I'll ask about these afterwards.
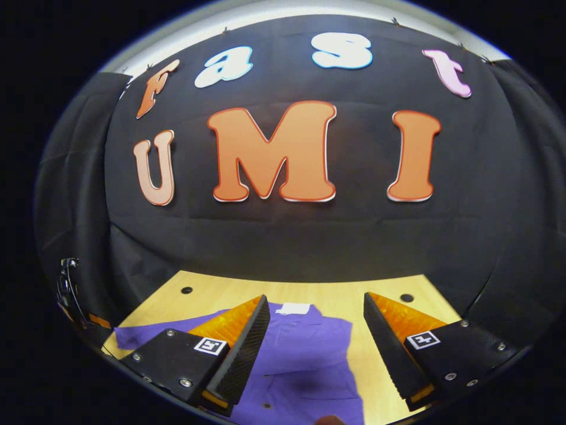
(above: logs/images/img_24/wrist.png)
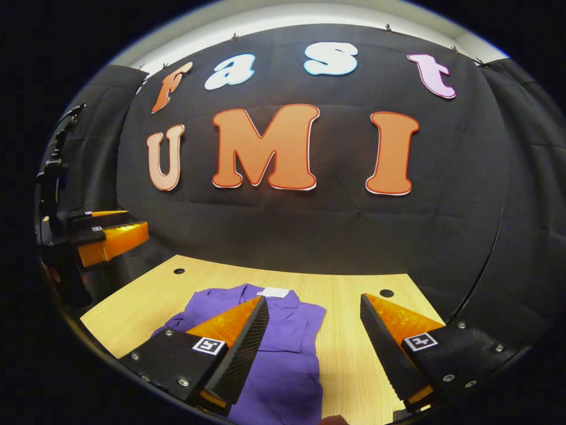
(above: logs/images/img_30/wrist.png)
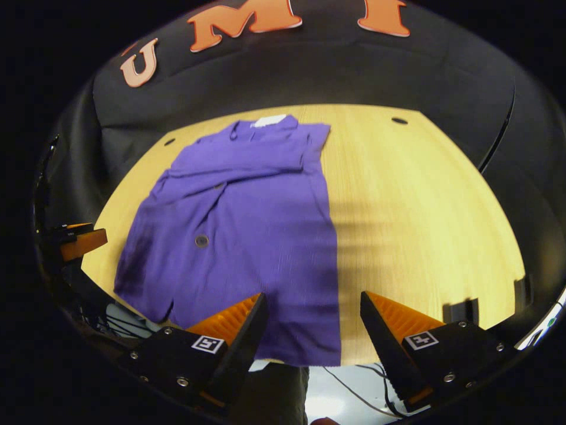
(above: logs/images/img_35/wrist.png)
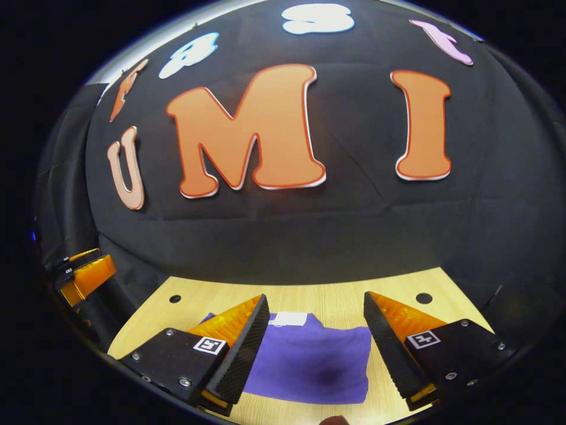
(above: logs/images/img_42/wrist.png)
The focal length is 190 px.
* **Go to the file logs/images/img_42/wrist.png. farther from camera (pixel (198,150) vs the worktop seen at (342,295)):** worktop seen at (342,295)
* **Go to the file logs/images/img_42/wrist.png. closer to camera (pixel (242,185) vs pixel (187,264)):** pixel (242,185)
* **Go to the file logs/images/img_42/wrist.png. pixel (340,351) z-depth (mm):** 299
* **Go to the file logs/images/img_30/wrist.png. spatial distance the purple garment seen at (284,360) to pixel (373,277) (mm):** 541
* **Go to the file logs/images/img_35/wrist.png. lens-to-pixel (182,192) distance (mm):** 319
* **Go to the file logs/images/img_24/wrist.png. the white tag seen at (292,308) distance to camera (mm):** 543
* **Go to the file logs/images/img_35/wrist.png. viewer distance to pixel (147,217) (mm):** 296
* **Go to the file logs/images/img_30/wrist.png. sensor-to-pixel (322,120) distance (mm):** 508
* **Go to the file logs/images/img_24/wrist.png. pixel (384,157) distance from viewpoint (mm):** 447
